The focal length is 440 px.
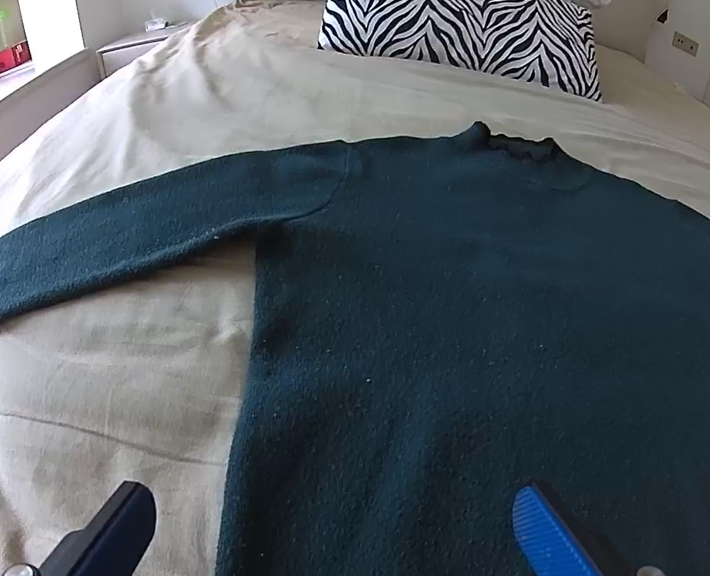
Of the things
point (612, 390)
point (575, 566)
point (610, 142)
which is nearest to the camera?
point (575, 566)

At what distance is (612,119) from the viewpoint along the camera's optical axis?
64.3 cm

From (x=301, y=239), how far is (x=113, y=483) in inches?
7.56

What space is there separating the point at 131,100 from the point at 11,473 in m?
0.526

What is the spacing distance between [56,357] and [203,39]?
962 millimetres

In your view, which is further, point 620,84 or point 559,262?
point 620,84

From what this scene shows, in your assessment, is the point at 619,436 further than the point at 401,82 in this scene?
No

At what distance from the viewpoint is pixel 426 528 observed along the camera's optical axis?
160 millimetres

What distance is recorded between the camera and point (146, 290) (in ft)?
0.838

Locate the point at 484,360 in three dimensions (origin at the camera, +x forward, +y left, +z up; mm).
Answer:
(231, -72, -39)

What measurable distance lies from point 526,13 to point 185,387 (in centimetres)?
95.0

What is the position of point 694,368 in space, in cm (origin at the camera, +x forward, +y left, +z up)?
(23.6, -24.2, -4.5)

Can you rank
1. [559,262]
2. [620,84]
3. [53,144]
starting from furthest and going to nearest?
[620,84], [53,144], [559,262]

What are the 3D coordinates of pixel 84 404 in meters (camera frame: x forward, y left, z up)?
(0.193, 0.143, -0.057)

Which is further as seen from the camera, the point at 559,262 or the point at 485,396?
the point at 559,262

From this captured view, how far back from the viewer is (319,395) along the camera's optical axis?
207 millimetres

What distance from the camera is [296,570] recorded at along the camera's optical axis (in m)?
0.144

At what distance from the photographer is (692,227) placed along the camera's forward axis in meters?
0.379

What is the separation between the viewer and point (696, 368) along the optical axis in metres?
0.236

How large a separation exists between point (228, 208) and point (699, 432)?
361 mm

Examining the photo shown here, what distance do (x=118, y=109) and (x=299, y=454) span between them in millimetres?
541

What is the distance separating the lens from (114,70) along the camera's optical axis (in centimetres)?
153.4

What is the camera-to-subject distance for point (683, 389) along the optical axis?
0.223m
